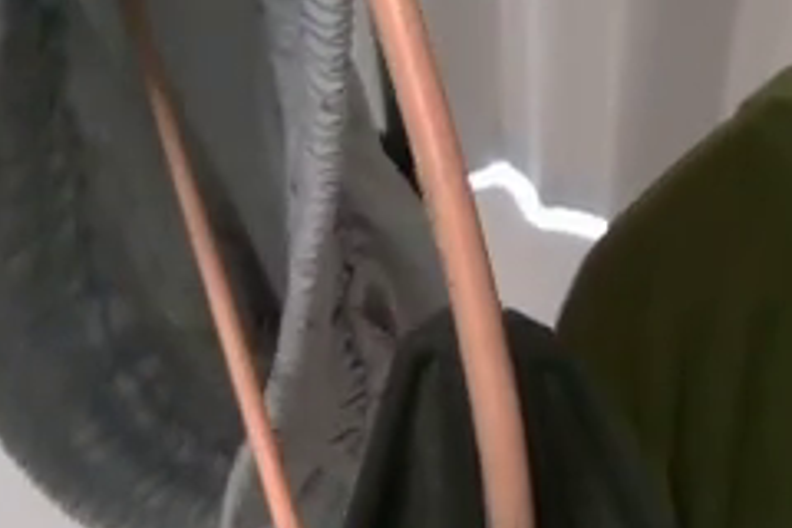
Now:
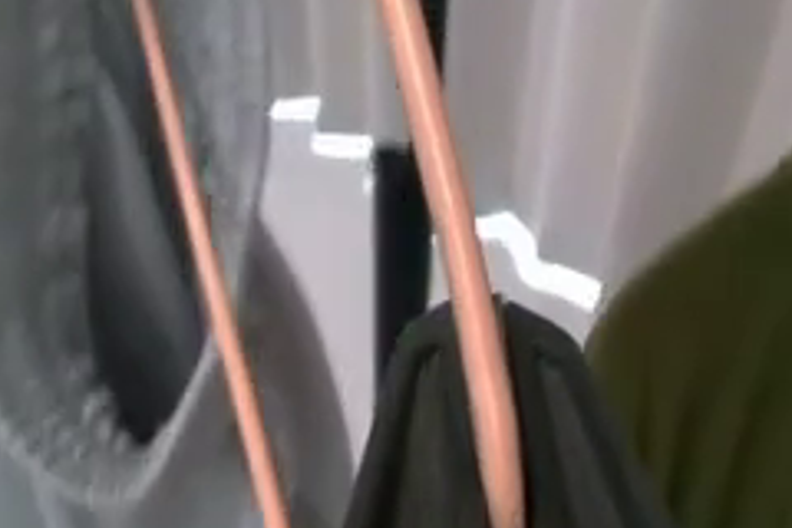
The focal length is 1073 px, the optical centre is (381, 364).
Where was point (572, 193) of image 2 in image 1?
[565, 135]
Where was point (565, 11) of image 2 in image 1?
out of view
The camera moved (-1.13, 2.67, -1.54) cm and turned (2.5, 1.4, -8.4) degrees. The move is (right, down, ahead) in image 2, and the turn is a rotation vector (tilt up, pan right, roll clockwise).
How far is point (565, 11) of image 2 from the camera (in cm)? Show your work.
Same point in image 1: out of view, so can't triangulate
Depth by eye ≈ 144.8 cm
